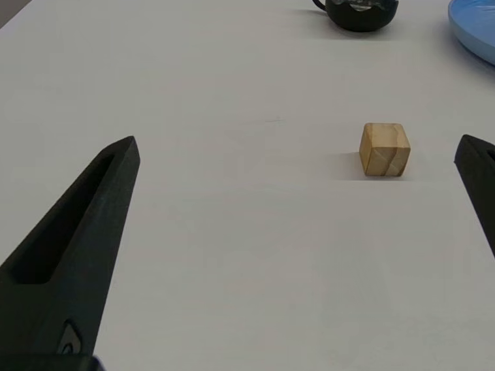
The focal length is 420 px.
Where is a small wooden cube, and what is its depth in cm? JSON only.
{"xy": [384, 150], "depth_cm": 26.2}
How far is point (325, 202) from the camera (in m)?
0.256
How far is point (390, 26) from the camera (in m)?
0.458
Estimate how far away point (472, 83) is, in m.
0.371
